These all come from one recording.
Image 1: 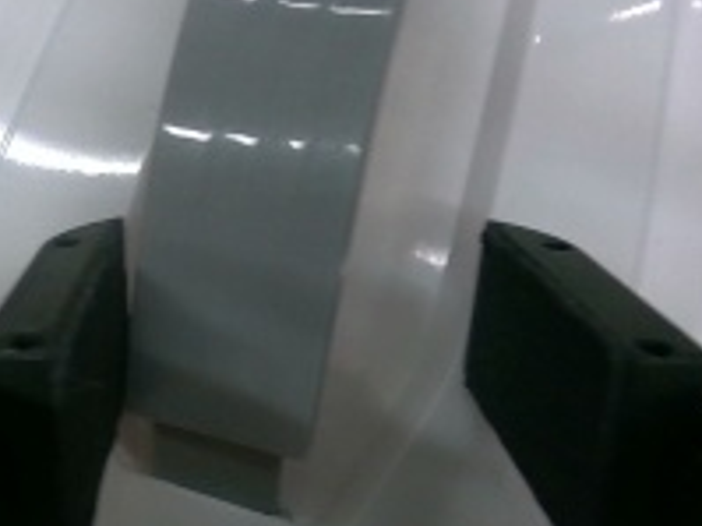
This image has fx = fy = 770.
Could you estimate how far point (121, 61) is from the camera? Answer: Approximately 13.3 cm.
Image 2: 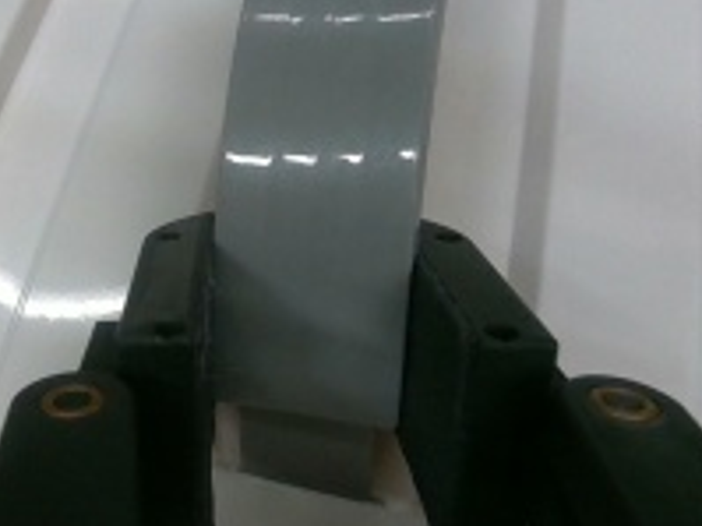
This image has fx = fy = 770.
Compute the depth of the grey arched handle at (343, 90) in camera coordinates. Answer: It's about 10.3 cm away.
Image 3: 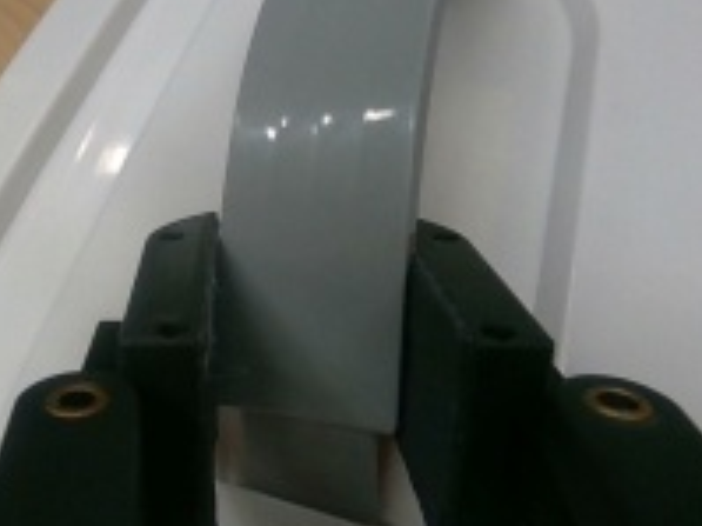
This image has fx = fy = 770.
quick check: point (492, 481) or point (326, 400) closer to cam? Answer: Point (492, 481) is closer.
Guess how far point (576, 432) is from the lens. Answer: Somewhere near 7.4 cm.
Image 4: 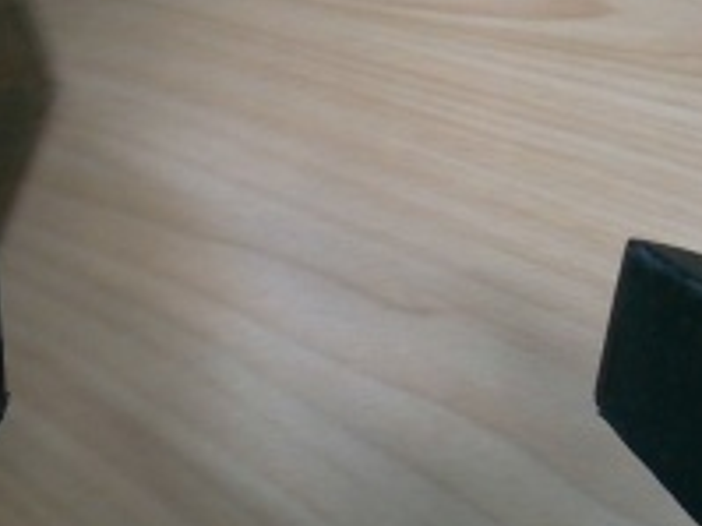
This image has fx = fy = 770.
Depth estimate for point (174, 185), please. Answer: Estimated at 17.3 cm.
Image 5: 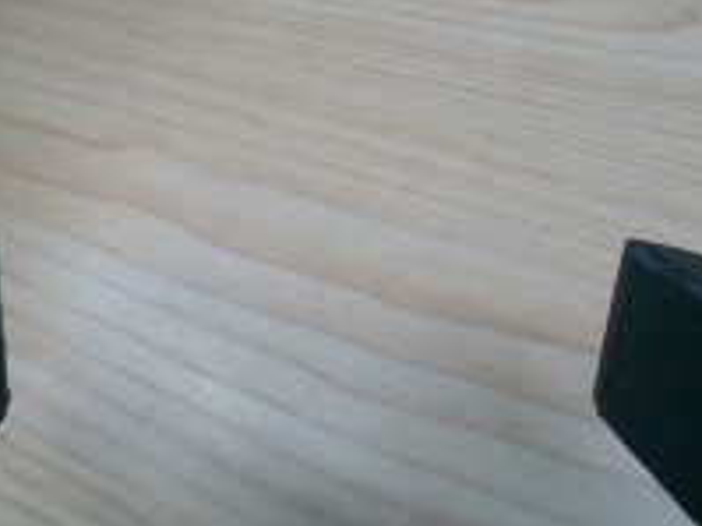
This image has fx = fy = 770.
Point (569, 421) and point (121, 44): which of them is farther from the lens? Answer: Point (121, 44) is further away.
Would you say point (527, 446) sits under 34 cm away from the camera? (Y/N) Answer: Y.
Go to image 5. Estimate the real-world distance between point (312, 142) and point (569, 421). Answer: ~8.4 cm
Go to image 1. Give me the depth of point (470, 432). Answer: 11.7 cm from the camera.
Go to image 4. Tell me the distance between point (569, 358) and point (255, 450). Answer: Estimated: 5.9 cm.
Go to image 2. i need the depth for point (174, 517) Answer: Approximately 8.1 cm.
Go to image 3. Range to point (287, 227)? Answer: Roughly 10.7 cm.
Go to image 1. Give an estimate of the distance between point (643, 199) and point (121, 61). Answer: I'd say 9.1 cm.
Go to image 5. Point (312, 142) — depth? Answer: 18.4 cm.
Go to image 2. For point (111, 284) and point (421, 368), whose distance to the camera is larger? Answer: The farther one is point (111, 284).
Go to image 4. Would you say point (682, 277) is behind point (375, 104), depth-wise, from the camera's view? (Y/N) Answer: N.
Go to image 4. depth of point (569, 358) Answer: Somewhere near 14.7 cm.
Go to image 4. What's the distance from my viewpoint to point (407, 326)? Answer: Looks like 15.2 cm.
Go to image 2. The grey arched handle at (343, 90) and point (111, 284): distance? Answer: It's about 6.7 cm.
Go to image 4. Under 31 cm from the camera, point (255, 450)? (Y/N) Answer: Y.
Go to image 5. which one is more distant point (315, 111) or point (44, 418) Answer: Point (315, 111).
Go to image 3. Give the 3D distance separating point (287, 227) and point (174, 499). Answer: Close to 4.2 cm.
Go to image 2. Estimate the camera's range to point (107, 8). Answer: Depth: 16.6 cm.
